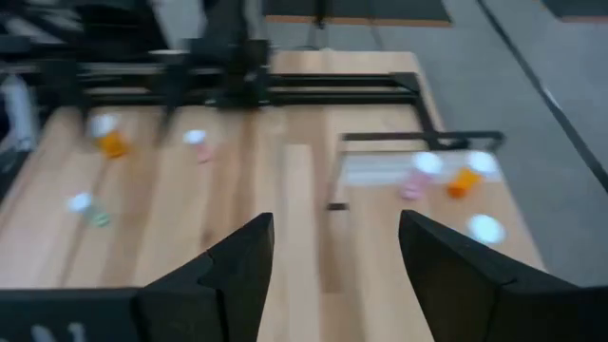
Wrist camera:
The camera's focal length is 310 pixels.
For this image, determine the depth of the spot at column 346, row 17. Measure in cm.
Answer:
230.1 centimeters.
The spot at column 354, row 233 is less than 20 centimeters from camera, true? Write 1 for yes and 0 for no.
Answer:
0
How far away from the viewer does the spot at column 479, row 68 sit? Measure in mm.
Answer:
2043 millimeters.
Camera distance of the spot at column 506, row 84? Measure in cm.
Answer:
197.2 centimeters.
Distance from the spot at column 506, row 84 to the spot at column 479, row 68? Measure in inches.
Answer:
7.8 inches.
